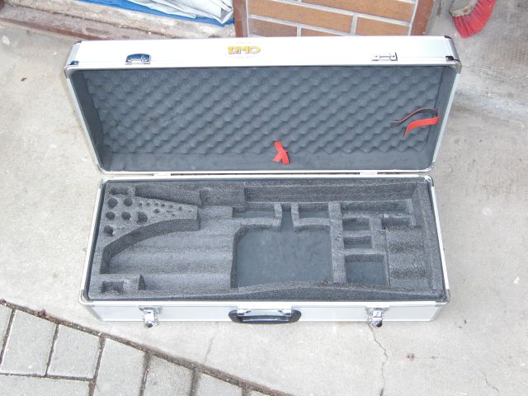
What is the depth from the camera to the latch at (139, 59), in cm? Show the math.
Edge pixels: (125, 58), (151, 58)
True size parallel to the image plane ≈ 4.5 cm
Size in the image = 151 − 125 = 26 px
Focal length ≈ 590 px
Depth = focal length × true size ÷ size in the image = 590 × 4.5 ÷ 26 = 102.1 cm
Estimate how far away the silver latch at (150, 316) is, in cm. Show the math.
Edge pixels: (149, 307), (149, 328)
True size parallel to the image plane ≈ 4.2 cm
Size in the image = 328 − 307 = 21 px
Depth = focal length × true size ÷ size in the image = 590 × 4.2 ÷ 21 = 118.0 cm
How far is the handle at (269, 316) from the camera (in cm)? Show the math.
Edge pixels: (228, 316), (301, 316)
True size parallel to the image plane ≈ 14.2 cm
Size in the image = 301 − 228 = 73 px
Depth = focal length × true size ÷ size in the image = 590 × 14.2 ÷ 73 = 114.8 cm
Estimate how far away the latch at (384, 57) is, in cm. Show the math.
Edge pixels: (371, 56), (397, 56)
True size parallel to the image plane ≈ 4.5 cm
Size in the image = 397 − 371 = 26 px
Depth = focal length × true size ÷ size in the image = 590 × 4.5 ÷ 26 = 102.1 cm
